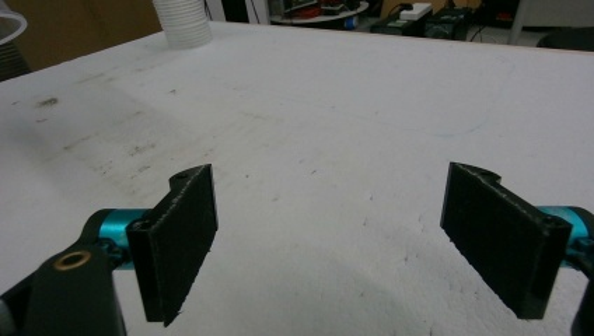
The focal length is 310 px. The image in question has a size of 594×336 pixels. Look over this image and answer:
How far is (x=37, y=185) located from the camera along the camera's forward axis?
224 millimetres

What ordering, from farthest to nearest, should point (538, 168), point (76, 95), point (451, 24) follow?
point (451, 24), point (76, 95), point (538, 168)

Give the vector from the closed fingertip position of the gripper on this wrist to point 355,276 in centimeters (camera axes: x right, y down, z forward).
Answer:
(1.8, 4.3, 2.5)

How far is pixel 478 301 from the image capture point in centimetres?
12.2

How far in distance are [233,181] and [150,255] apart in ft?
0.45

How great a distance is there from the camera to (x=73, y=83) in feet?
1.33

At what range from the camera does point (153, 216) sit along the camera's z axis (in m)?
0.07

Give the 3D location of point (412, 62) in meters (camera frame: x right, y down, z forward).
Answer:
(0.123, -0.112, 0.322)

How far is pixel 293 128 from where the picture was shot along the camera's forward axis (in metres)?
0.24

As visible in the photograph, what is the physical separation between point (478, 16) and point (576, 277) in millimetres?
2666

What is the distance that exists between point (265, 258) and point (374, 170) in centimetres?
8.9

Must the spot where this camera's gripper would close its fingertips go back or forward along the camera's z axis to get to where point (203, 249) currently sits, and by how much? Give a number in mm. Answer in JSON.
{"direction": "back", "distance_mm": 22}

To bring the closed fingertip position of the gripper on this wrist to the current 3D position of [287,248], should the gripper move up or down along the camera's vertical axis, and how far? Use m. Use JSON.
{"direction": "down", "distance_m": 0.034}

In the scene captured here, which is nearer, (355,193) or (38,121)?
(355,193)

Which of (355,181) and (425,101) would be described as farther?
(425,101)

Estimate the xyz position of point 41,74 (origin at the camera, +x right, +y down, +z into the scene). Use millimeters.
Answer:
(-385, -140, 456)

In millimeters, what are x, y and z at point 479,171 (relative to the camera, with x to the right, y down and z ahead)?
(53, 1, 88)

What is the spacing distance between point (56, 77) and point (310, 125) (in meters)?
0.42

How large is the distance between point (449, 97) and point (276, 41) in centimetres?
27.6

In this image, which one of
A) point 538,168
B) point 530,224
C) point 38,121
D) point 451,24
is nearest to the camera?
point 530,224

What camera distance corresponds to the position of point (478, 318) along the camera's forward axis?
0.385 feet

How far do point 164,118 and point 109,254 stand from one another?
0.794 ft

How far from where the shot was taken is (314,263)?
0.14 metres

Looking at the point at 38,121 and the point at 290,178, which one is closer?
the point at 290,178

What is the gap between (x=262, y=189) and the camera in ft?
0.63

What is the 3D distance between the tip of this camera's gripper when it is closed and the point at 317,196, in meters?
0.07

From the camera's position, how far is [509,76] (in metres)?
0.27
